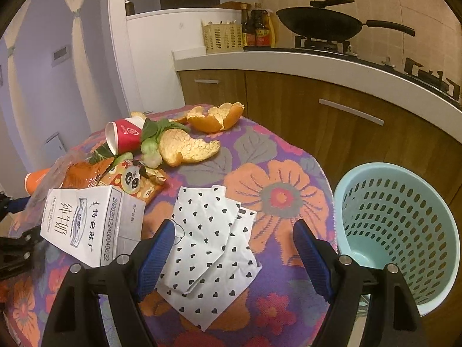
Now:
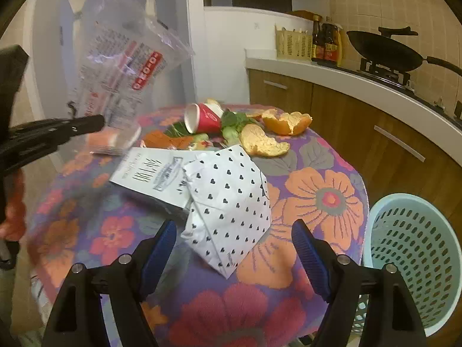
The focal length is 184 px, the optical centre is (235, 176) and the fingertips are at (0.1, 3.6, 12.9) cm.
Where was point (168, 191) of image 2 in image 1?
[82, 246]
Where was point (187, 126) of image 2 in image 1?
[110, 148]
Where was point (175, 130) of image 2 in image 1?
[99, 155]
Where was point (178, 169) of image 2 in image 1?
[85, 214]
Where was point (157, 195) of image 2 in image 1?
[74, 252]
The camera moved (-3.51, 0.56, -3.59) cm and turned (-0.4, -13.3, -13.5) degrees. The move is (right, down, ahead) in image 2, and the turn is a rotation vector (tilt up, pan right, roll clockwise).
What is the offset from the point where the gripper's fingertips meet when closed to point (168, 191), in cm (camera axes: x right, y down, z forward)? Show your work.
In image 1: (82, 246)
Lens distortion: too large to triangulate
Estimated depth ≈ 14.5 cm
Right of the camera ≈ -5.5 cm
Down from the camera ≈ 1.2 cm
Offset = (right, down, depth) − fingertips = (-5.5, 1.2, 14.5) − (0.1, 3.6, 12.9) = (-5.6, -2.4, 1.6) cm
Would the fingertips close on that exact spot? no
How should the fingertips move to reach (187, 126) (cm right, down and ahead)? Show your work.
In image 1: (110, 148)
Lens distortion: too large to triangulate
Estimated depth ≈ 30.8 cm
Right of the camera ≈ -8.5 cm
Down from the camera ≈ -8.8 cm
Offset = (right, down, depth) − fingertips = (-8.5, -8.8, 30.8) − (0.1, 3.6, 12.9) = (-8.6, -12.4, 17.9) cm
Would the fingertips close on that exact spot? no
